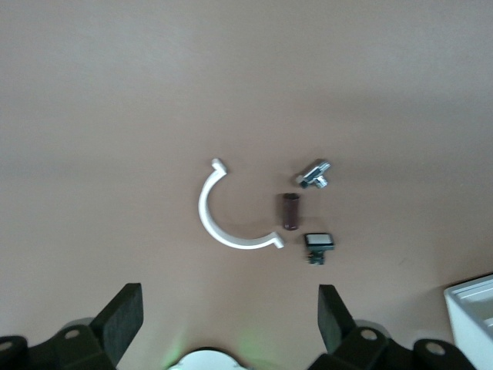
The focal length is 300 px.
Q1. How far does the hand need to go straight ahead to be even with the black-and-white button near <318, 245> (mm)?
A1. Around 364 millimeters to go.

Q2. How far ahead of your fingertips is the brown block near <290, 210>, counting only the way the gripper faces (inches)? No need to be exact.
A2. About 14 inches, forward only.

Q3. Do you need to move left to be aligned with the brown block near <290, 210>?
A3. no

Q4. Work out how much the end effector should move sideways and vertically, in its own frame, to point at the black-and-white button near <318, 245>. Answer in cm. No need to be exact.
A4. Go 13 centimeters right and 7 centimeters down.

